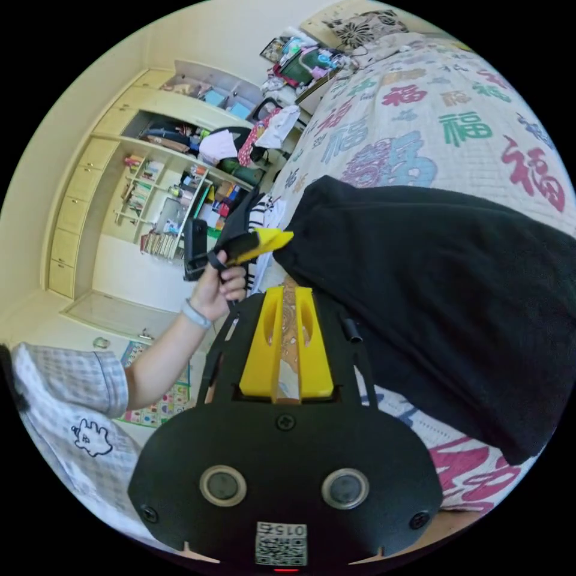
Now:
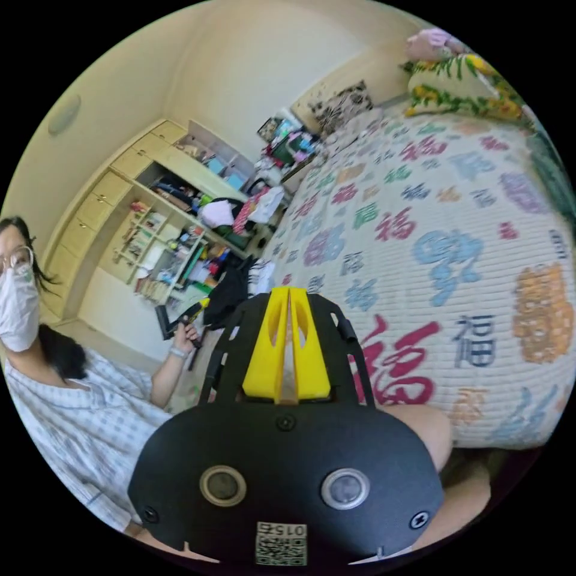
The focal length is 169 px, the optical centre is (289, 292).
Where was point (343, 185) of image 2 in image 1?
[396, 85]
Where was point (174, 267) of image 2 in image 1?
[180, 216]
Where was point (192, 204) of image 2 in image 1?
[190, 143]
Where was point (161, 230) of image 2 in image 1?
[161, 178]
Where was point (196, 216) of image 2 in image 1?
[197, 155]
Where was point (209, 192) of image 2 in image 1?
[208, 126]
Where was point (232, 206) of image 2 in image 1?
[235, 135]
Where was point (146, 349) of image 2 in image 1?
[163, 305]
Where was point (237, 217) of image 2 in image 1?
[242, 146]
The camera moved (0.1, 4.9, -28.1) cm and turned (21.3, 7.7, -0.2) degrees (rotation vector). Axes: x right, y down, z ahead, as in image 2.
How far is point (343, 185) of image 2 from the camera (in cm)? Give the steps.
Same point in image 1: (396, 85)
Lens distortion: too large to triangulate
Estimated depth ≈ 68.6 cm
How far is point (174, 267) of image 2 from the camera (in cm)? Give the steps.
Same point in image 1: (180, 216)
Lens distortion: too large to triangulate
Estimated depth ≈ 209.5 cm
